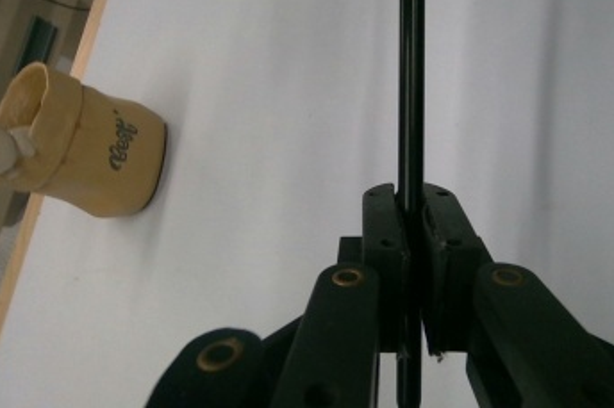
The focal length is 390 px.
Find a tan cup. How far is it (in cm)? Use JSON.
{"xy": [97, 134], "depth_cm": 23.8}
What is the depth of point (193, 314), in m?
0.227
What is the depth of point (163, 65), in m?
0.312
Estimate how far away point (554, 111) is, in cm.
15.3
